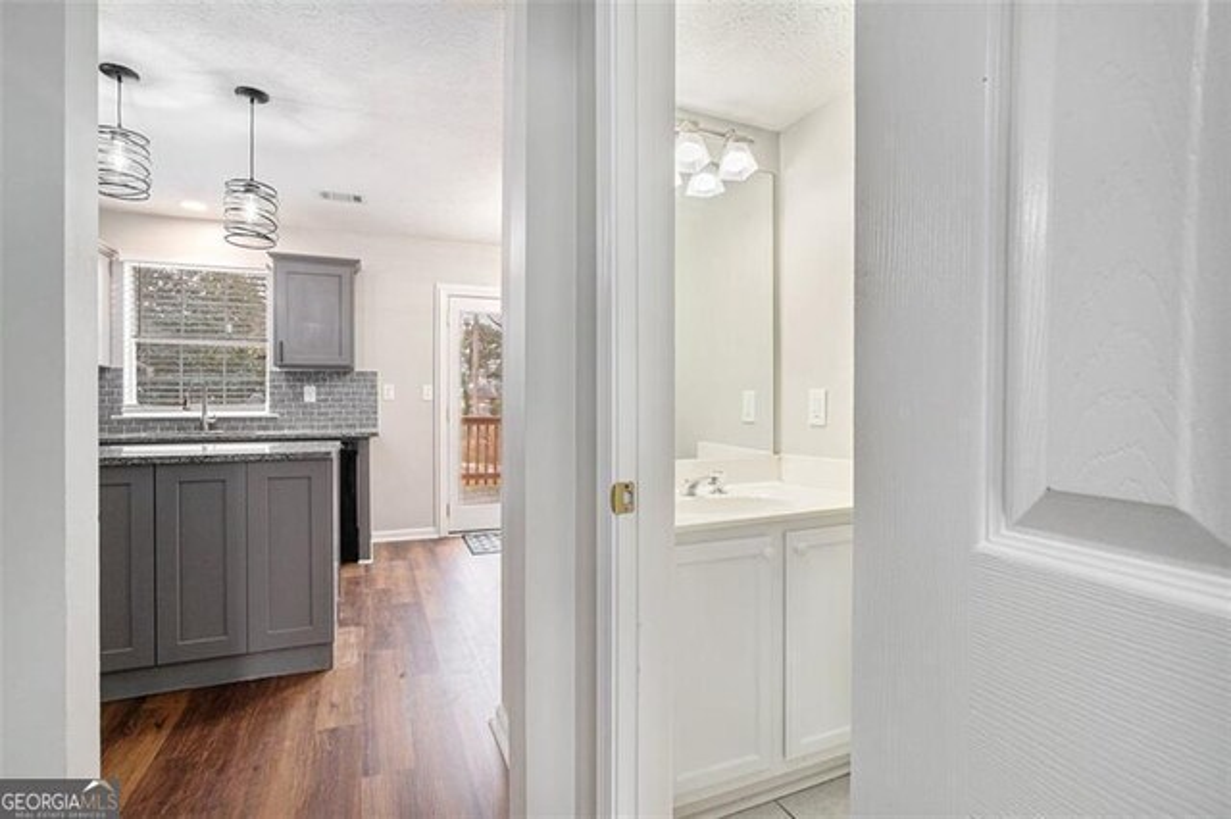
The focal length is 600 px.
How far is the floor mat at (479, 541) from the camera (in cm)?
496.5
